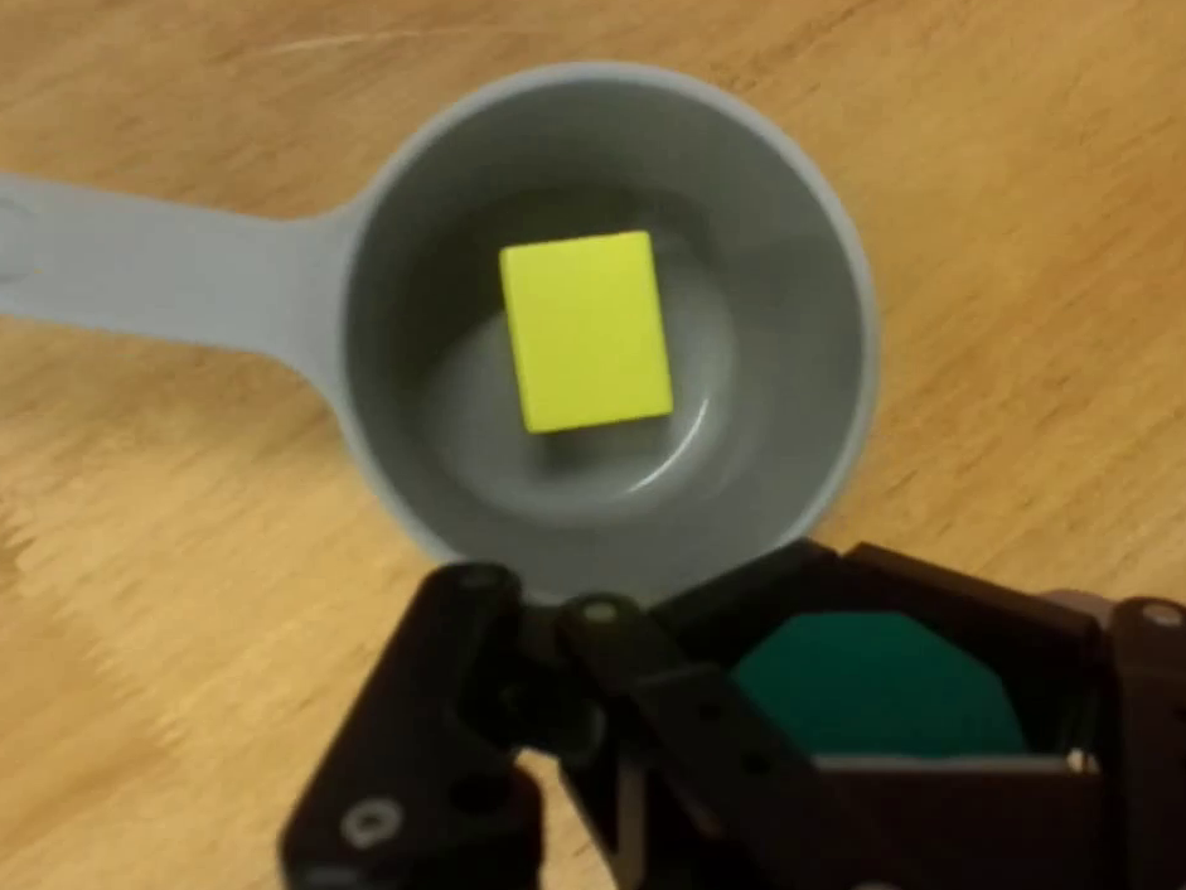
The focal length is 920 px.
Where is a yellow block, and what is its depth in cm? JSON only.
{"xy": [585, 330], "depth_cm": 16.4}
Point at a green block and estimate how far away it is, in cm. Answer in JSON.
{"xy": [881, 687], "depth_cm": 10.6}
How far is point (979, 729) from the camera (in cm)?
9.8
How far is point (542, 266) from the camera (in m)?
0.16
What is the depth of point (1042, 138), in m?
0.22
